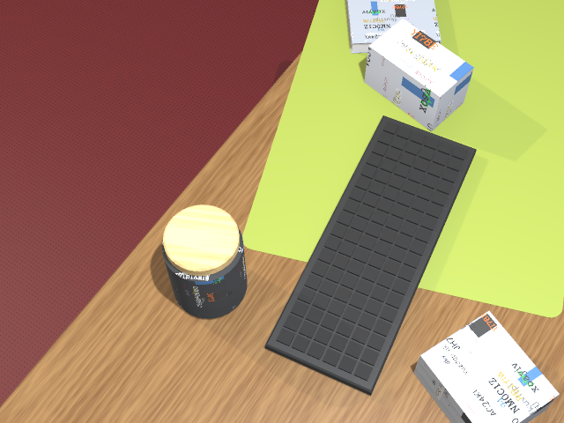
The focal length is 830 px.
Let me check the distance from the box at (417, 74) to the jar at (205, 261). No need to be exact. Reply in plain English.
The distance of the box at (417, 74) from the jar at (205, 261) is about 39 cm.
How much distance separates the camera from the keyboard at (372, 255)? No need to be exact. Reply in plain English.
Along the camera's viewing axis, the keyboard at (372, 255) is 99 cm out.
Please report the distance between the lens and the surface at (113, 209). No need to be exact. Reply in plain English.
The depth of the surface at (113, 209) is 206 cm.
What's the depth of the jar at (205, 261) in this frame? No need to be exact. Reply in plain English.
Judging by eye, the jar at (205, 261) is 87 cm from the camera.
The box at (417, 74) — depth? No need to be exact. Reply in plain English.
The box at (417, 74) appears at a camera distance of 105 cm.
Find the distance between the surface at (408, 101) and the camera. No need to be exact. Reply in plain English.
The range from the camera to the surface at (408, 101) is 109 cm.
